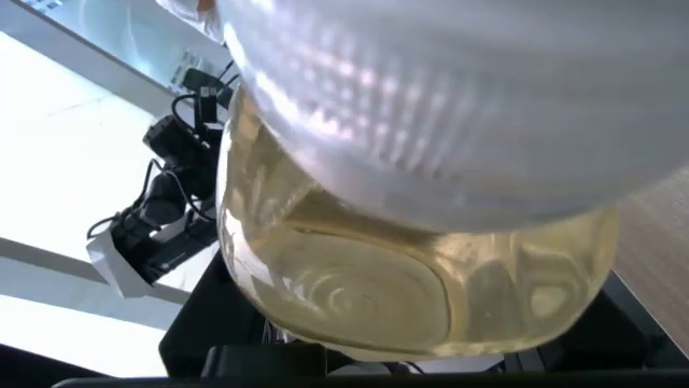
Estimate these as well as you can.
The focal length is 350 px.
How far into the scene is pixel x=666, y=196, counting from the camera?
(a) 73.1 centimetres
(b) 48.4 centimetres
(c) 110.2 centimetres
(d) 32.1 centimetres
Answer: d
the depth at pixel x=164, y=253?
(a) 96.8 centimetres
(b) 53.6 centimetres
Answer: b
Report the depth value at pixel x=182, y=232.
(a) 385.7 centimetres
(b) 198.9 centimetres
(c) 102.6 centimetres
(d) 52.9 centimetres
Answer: d
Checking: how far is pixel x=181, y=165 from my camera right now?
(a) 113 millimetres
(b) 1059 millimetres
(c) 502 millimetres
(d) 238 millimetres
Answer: c
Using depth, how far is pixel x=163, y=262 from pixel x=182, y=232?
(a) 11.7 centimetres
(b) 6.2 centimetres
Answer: b
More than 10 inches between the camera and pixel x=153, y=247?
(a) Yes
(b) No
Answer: a
